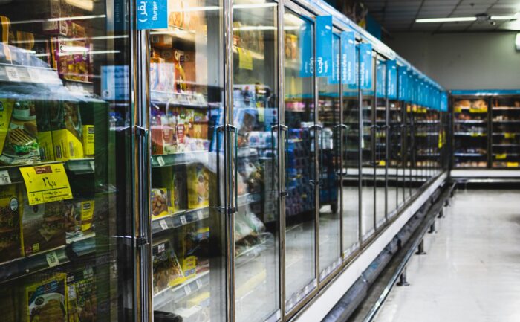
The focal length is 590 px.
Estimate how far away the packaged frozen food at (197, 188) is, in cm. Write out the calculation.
Edges: (197, 163), (197, 208)
Actual size: about 21.2 cm
Apparent size = 208 - 163 = 45 px
Distance = focal length * actual size / apparent size = 590 * 21.2 / 45 = 278.0 cm
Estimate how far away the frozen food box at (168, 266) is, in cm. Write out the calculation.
Edges: (165, 240), (165, 288)
Actual size: about 21.9 cm
Apparent size = 288 - 240 = 48 px
Distance = focal length * actual size / apparent size = 590 * 21.9 / 48 = 269.2 cm
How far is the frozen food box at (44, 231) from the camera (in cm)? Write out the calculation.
Edges: (25, 202), (25, 254)
Actual size: about 17.2 cm
Apparent size = 254 - 202 = 52 px
Distance = focal length * actual size / apparent size = 590 * 17.2 / 52 = 195.2 cm
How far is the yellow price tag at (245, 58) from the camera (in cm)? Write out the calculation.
Edges: (243, 48), (246, 69)
Actual size: about 12.5 cm
Apparent size = sqrt((246 - 243)^2 + (69 - 48)^2) = 21 px
Distance = focal length * actual size / apparent size = 590 * 12.5 / 21 = 351.2 cm
